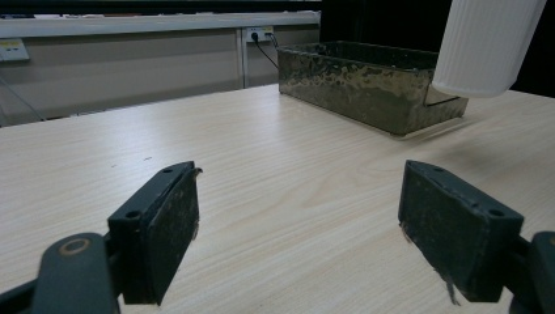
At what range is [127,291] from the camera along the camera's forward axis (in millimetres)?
69

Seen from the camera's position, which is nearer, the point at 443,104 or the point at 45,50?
the point at 443,104

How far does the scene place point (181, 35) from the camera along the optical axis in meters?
1.476

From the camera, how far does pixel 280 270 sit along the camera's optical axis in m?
0.174

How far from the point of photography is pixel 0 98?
1.201 m

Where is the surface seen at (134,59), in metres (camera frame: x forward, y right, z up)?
(1.406, -0.714, 0.487)

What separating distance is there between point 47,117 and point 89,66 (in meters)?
0.308

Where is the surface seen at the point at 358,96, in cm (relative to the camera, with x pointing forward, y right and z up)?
(36.9, 10.5, 8.0)

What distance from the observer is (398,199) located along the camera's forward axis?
9.31 inches

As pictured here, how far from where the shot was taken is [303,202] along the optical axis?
9.23 inches

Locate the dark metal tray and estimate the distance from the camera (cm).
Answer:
(365,84), 35.4 cm

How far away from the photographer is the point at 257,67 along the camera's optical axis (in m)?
1.760

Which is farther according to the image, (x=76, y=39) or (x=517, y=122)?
(x=76, y=39)

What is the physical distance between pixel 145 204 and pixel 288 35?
1.869 m

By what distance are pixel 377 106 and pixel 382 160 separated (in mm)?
87

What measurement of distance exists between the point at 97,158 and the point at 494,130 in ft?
1.582

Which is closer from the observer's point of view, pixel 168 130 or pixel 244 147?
pixel 244 147

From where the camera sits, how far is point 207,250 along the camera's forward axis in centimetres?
18.9
